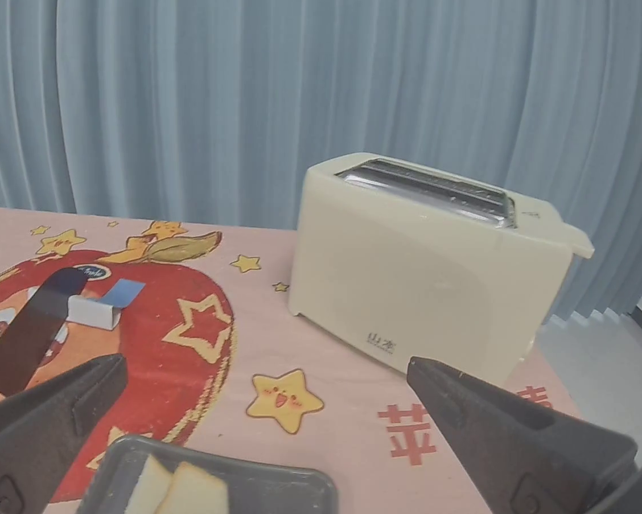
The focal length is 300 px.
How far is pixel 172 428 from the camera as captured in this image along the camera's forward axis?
195 millimetres

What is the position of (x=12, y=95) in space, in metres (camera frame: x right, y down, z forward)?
(-1.124, -0.569, 0.613)

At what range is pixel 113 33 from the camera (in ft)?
1.975

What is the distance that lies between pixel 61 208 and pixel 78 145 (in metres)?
0.293

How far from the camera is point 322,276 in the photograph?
0.276 m

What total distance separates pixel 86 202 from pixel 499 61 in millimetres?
1554

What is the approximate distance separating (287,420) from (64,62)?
115.5 centimetres

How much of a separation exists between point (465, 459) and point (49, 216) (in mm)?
664

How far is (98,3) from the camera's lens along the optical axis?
0.559 meters

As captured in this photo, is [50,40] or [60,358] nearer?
[60,358]

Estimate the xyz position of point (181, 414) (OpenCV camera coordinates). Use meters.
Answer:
(-0.105, 0.129, 0.206)

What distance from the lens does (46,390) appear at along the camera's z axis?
0.052m

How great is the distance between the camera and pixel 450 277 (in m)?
0.209

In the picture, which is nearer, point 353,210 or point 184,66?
point 353,210

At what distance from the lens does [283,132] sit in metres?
0.851

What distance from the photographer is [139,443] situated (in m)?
0.169

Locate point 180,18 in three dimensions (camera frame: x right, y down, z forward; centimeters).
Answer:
(-39.3, -69.8, 62.9)

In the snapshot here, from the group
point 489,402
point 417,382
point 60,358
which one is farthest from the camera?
point 60,358

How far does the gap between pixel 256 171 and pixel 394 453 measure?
86.7 centimetres

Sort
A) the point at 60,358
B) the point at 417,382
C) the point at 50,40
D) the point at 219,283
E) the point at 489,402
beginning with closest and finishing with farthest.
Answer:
the point at 489,402, the point at 417,382, the point at 60,358, the point at 219,283, the point at 50,40

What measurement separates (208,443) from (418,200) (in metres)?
0.235

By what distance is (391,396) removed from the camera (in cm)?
25.4

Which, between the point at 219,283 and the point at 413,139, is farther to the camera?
the point at 413,139
